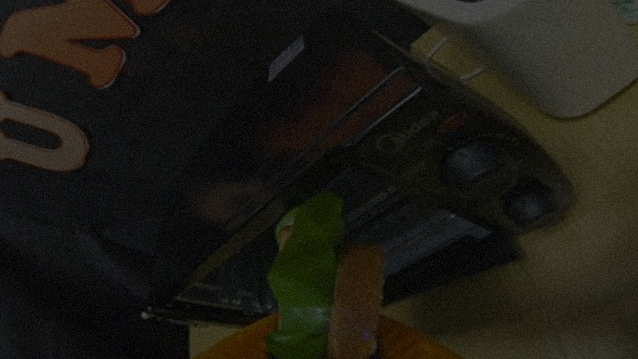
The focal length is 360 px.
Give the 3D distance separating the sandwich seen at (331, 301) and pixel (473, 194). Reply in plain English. Taking depth into account, the sandwich seen at (331, 301) and pixel (473, 194) are 8.4 cm apart.
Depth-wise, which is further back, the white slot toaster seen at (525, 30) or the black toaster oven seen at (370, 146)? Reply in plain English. Between the white slot toaster seen at (525, 30) and the black toaster oven seen at (370, 146), the more distant from the lens is the white slot toaster.
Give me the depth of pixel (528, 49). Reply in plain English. The distance from the camera to pixel (528, 49) is 19.9 cm.
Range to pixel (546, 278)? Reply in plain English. Pixel (546, 278) is at a depth of 21.4 cm.
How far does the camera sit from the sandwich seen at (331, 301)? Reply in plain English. The range from the camera to the sandwich seen at (331, 301) is 11.1 cm.
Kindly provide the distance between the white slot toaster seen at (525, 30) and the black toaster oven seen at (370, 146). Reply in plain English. Measured in 3D, the distance from the white slot toaster seen at (525, 30) to the black toaster oven seen at (370, 146) is 15.5 cm.
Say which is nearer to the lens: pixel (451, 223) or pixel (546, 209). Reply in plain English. The nearer to the camera, of pixel (451, 223) and pixel (546, 209), is pixel (546, 209).
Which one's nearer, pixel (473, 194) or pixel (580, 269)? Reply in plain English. Out of pixel (473, 194) and pixel (580, 269), closest to the camera is pixel (473, 194).
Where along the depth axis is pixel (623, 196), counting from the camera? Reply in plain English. Pixel (623, 196) has a depth from the camera of 18.9 cm.
